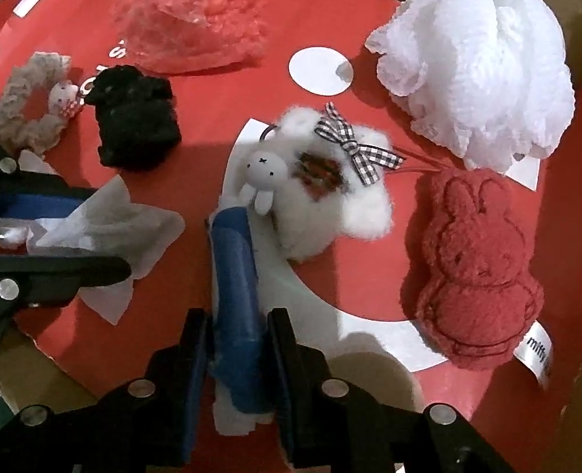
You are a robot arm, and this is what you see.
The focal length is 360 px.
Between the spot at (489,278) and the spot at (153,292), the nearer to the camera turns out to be the spot at (489,278).
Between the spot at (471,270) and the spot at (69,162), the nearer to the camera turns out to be the spot at (471,270).
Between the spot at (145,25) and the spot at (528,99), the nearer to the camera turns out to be the spot at (528,99).
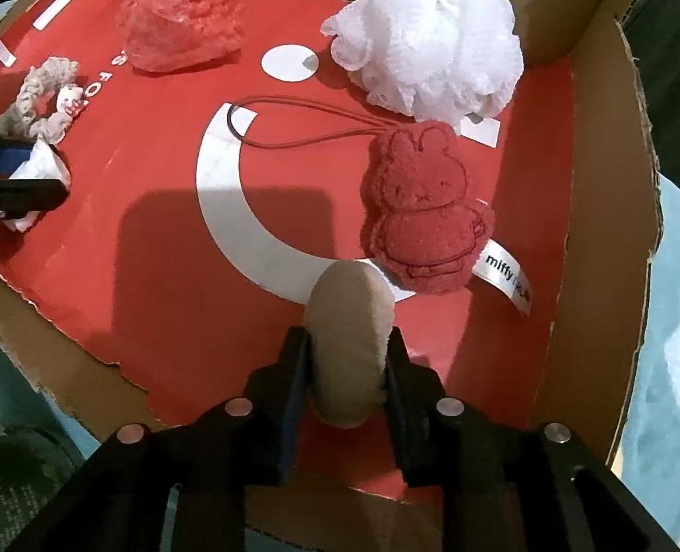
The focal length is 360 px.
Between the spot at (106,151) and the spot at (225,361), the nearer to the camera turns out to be the spot at (225,361).
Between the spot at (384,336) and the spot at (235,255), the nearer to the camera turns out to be the spot at (384,336).
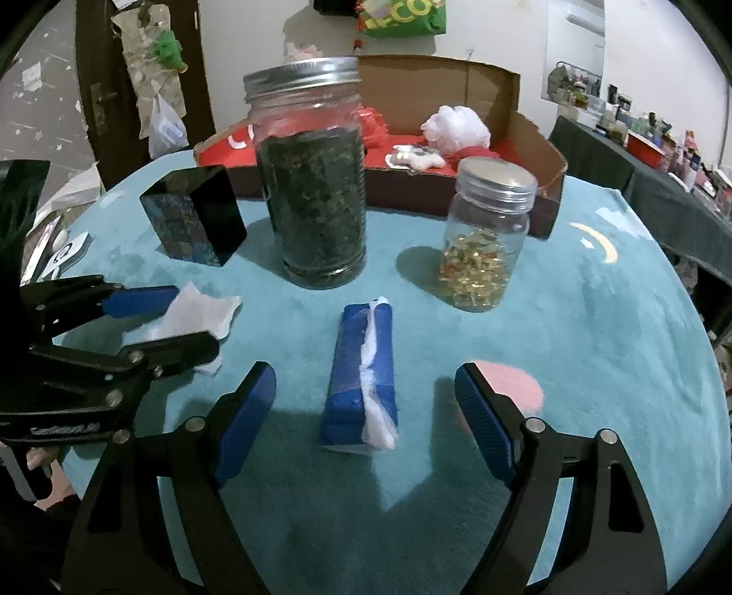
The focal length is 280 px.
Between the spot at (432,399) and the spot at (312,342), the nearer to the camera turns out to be the spot at (432,399).
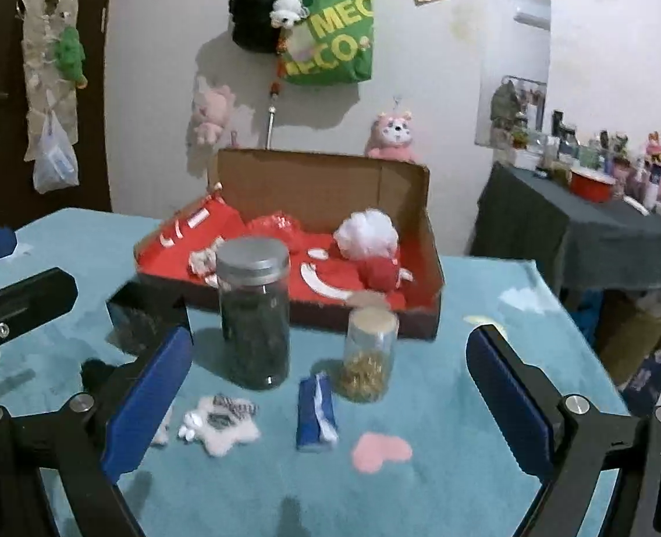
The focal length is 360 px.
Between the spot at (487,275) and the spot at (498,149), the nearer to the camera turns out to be the spot at (487,275).
